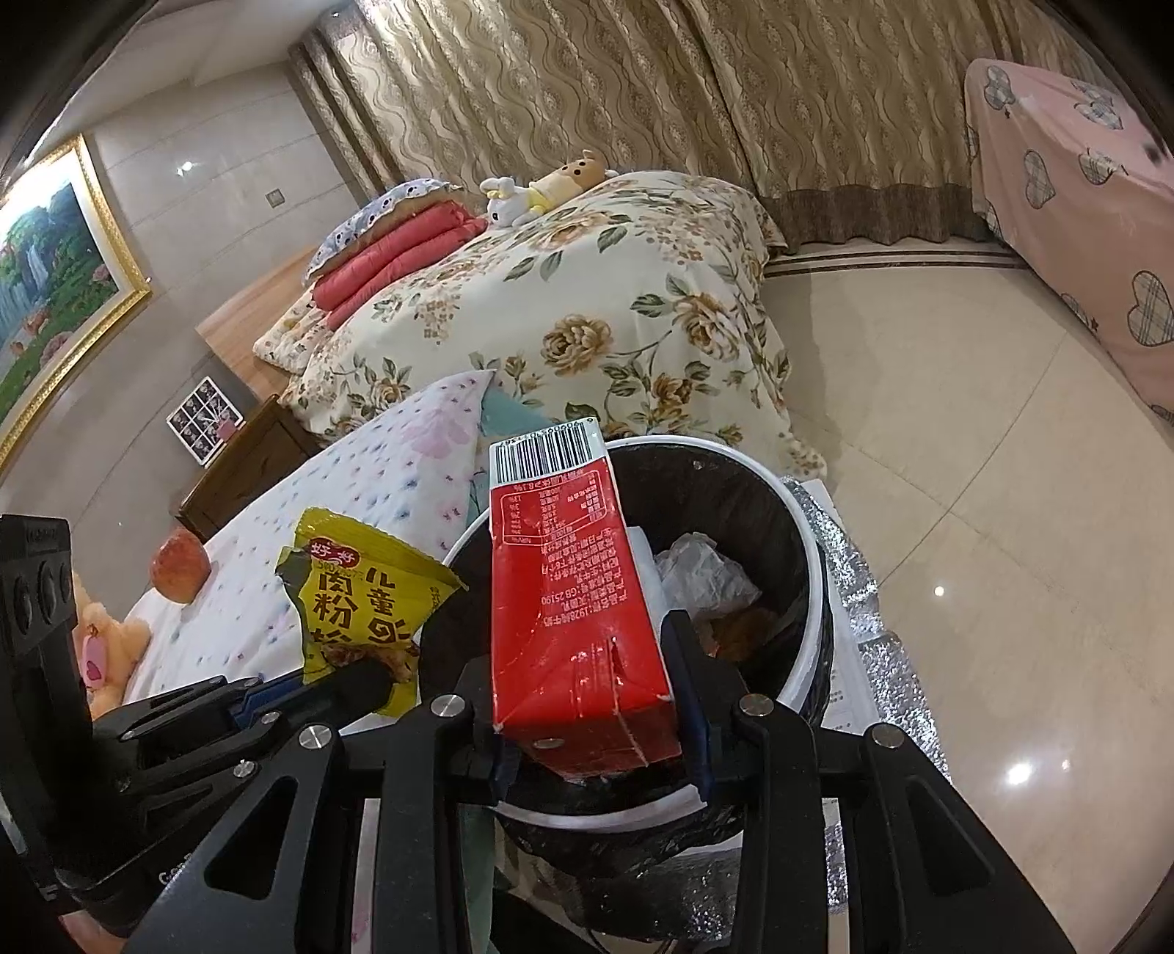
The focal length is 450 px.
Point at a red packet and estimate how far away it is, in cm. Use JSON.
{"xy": [580, 684], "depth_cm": 7.3}
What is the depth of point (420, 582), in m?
0.142
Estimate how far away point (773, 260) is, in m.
1.421
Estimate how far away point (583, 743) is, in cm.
7.7
